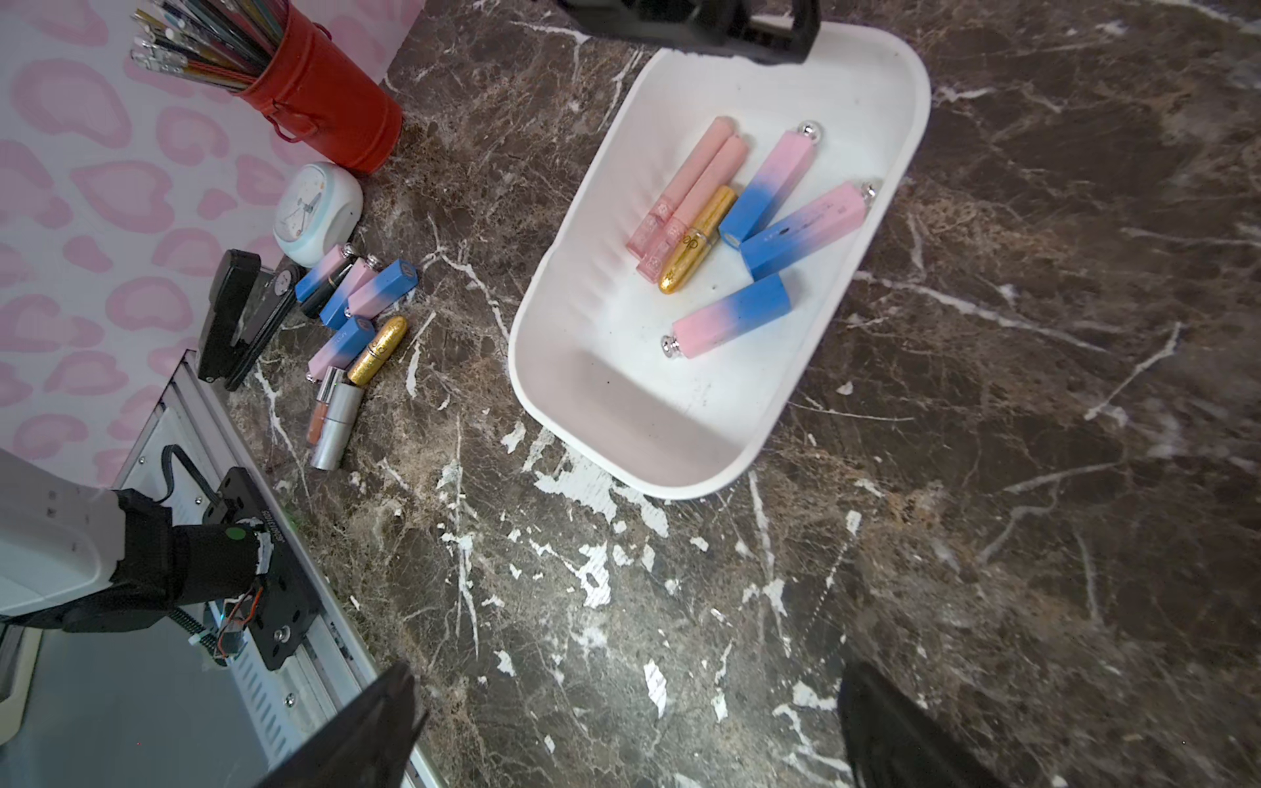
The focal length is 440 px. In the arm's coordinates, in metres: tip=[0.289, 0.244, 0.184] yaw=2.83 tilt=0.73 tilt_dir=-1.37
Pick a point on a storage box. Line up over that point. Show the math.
Storage box: at (615, 395)
Spot straight below the gripper: (750, 537)
Offset right in the picture ≈ -0.089 m
Offset up in the picture ≈ 0.083 m
Picture right, in the arm's axes = (cos(yaw), sin(yaw)) = (cos(2.83), sin(2.83)) = (-0.952, 0.307)
Picture up, in the arm's axes = (-sin(yaw), cos(yaw)) = (-0.307, -0.952)
Move = offset right * picture right + offset up * picture up = -0.089 * (-0.952, 0.307) + 0.083 * (-0.307, -0.952) = (0.059, -0.106) m
New position = tip + move = (0.289, 0.244) + (0.059, -0.106) = (0.348, 0.138) m
Distance to move = sqrt(0.059^2 + (-0.106)^2) = 0.121 m
Already lined up (within 0.02 m)? 0.121 >= 0.02, so no
